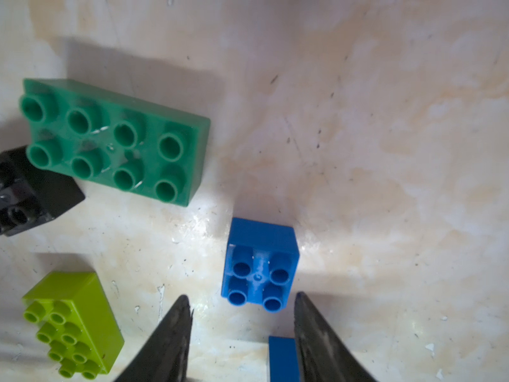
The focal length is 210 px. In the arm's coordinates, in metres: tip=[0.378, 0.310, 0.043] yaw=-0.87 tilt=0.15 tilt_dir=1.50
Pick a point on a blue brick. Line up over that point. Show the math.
Blue brick: at (261, 259)
Where the gripper would land: (243, 299)
Gap right in the picture ≈ 0.008 m
Gap up in the picture ≈ 0.020 m
Picture right, in the arm's axes = (cos(yaw), sin(yaw)) = (cos(-0.87), sin(-0.87)) = (0.645, -0.764)
Picture up, in the arm's axes = (-sin(yaw), cos(yaw)) = (0.764, 0.645)
Move = gap right * picture right + gap up * picture up = 0.008 * (0.645, -0.764) + 0.020 * (0.764, 0.645) = (0.020, 0.007) m
Goal = tip + move = (0.378, 0.310) + (0.020, 0.007) = (0.398, 0.317) m
Distance to move = sqrt(0.020^2 + 0.007^2) = 0.021 m
Lined up before the move (within 0.02 m)? 0.021 >= 0.02, so no
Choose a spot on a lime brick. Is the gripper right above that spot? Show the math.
Lime brick: at (66, 303)
Where the gripper would land: (243, 299)
Gap right in the picture ≈ -0.097 m
Gap up in the picture ≈ -0.017 m
Picture right, in the arm's axes = (cos(yaw), sin(yaw)) = (cos(-0.87), sin(-0.87)) = (0.645, -0.764)
Picture up, in the arm's axes = (-sin(yaw), cos(yaw)) = (0.764, 0.645)
Move = gap right * picture right + gap up * picture up = -0.097 * (0.645, -0.764) + (-0.017) * (0.764, 0.645) = (-0.076, 0.063) m
Goal = tip + move = (0.378, 0.310) + (-0.076, 0.063) = (0.302, 0.373) m
Distance to move = sqrt((-0.076)^2 + 0.063^2) = 0.099 m
Lined up (within 0.02 m)? 0.099 >= 0.02, so no
